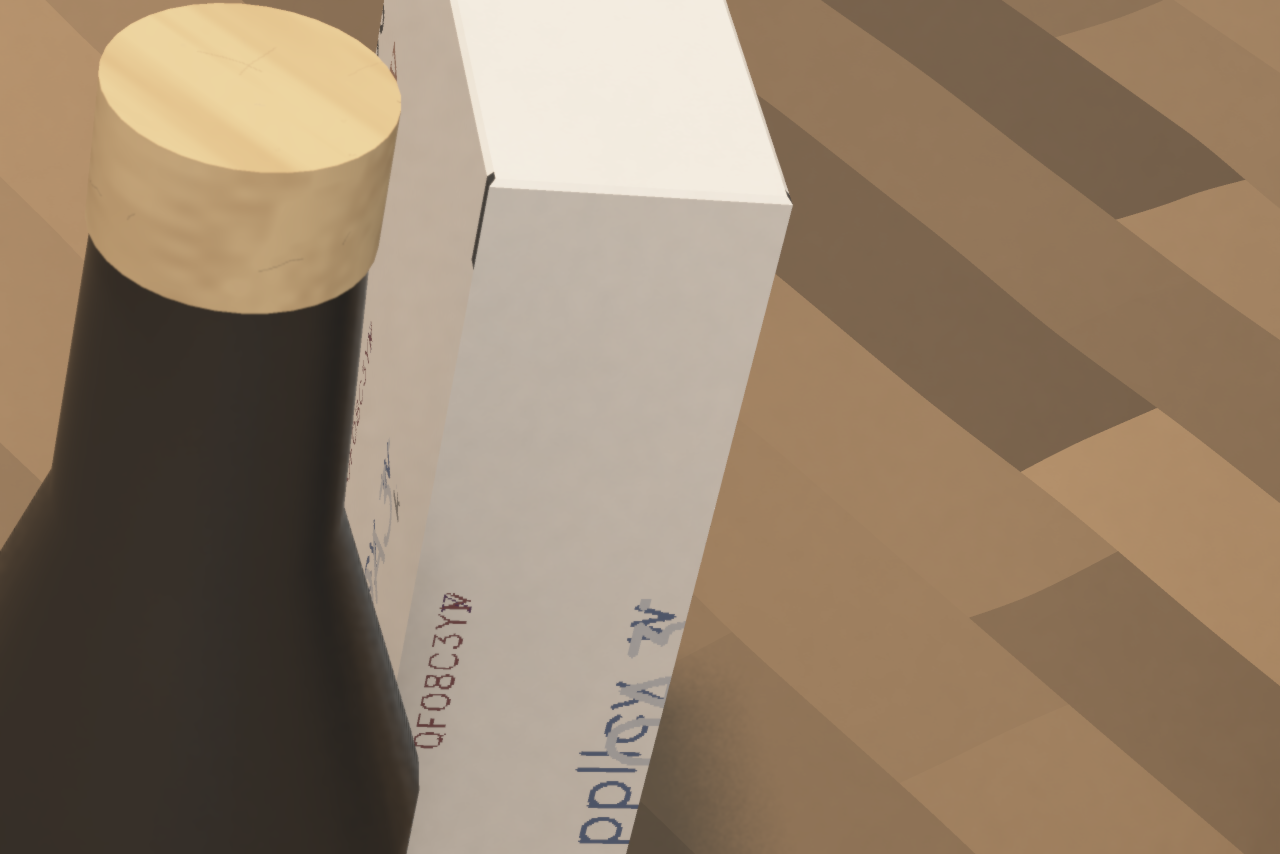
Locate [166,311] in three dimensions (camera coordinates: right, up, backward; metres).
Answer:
(-0.047, 0.011, -0.329)

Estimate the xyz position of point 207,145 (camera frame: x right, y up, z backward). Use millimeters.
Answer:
(-42, 27, -319)

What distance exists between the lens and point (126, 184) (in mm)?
323

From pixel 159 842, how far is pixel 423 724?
0.127m

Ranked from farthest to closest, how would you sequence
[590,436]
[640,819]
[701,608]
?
[701,608]
[640,819]
[590,436]

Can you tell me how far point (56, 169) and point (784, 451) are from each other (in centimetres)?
16.8

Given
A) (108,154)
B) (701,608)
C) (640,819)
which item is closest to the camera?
(108,154)

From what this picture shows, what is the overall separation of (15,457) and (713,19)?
22.1cm

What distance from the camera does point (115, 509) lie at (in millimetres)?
345

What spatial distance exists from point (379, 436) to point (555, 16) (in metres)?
0.078

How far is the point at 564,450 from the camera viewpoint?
1.491ft

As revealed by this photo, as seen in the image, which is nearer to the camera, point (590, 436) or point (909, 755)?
point (590, 436)

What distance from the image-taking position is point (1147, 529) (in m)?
0.680

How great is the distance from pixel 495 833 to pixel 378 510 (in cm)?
5.2

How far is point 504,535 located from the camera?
463mm

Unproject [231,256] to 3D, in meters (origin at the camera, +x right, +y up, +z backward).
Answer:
(-0.040, 0.017, -0.323)

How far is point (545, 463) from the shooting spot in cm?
45.5

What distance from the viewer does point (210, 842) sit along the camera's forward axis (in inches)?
14.14

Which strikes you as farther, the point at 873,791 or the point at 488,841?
the point at 873,791

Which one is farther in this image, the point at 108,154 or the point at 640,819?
the point at 640,819

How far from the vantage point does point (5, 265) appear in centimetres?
67.9

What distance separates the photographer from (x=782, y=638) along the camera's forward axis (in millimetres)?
633

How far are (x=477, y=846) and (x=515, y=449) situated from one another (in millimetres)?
78
